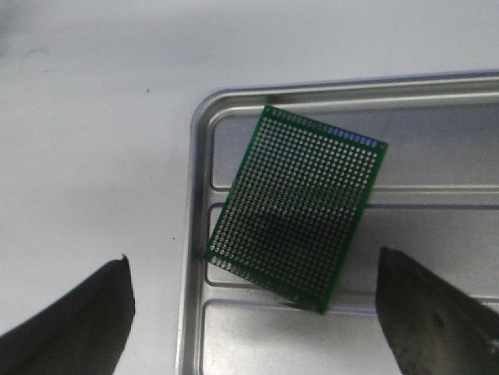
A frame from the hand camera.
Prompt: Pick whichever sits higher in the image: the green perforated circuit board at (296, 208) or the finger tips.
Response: the green perforated circuit board at (296, 208)

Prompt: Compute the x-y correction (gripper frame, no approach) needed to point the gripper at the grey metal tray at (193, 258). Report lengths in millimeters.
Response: 29 mm to the left, 28 mm down

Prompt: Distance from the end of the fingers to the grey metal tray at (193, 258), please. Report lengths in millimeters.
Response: 70 mm

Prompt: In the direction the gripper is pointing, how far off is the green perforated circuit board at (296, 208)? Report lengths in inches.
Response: 2.5 in

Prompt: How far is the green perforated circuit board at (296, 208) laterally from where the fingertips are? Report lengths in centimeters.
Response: 1.9 cm to the right

